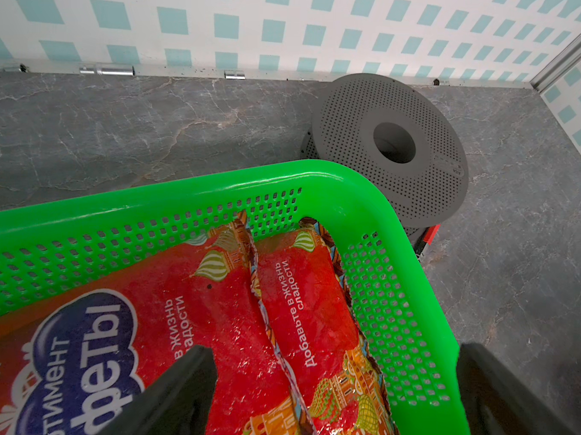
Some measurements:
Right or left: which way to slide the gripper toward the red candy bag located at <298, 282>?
left

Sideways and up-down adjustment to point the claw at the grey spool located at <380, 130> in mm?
right by 58 and up by 6

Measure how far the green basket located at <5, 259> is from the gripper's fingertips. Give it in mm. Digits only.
204

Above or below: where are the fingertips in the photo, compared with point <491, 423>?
above

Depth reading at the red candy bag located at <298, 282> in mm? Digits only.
237

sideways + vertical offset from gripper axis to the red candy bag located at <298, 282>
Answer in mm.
left by 27 and down by 74

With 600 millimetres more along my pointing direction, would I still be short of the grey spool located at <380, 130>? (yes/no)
no

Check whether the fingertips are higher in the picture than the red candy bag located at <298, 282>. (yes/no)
no

